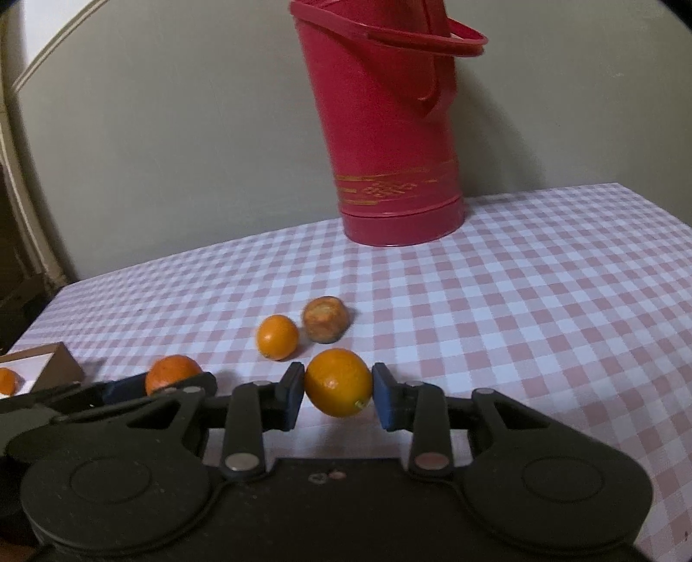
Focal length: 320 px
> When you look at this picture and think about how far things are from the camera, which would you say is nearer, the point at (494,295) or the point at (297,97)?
The point at (494,295)
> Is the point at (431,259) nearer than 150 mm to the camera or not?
No
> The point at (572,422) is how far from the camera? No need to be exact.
126 mm
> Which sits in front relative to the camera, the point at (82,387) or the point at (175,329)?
The point at (82,387)
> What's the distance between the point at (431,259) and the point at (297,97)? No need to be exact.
294 mm
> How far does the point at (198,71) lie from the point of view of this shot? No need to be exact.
366 mm
